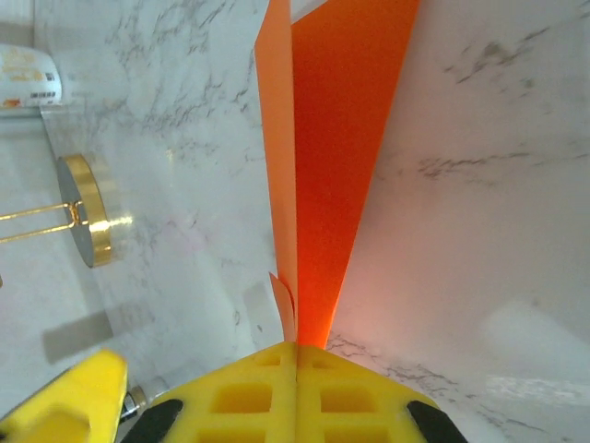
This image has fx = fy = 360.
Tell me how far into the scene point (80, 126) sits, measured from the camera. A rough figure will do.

43 centimetres.

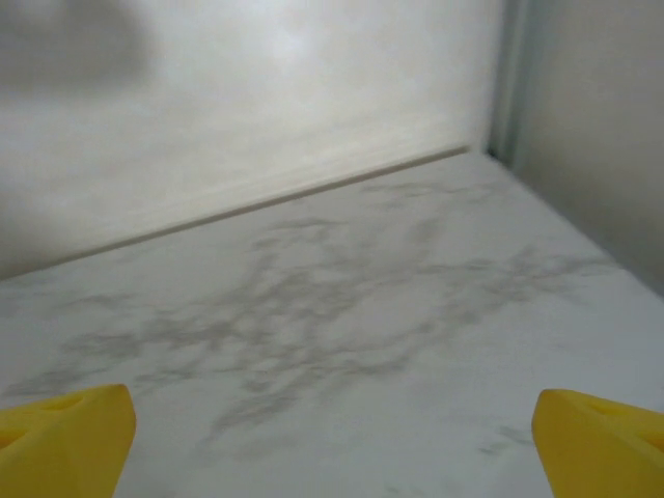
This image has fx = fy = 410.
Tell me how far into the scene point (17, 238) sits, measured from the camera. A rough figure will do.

45 centimetres.

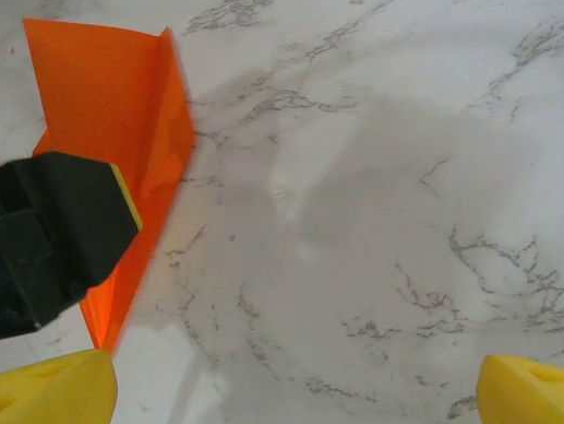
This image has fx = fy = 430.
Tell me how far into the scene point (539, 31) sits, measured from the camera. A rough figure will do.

17 centimetres.

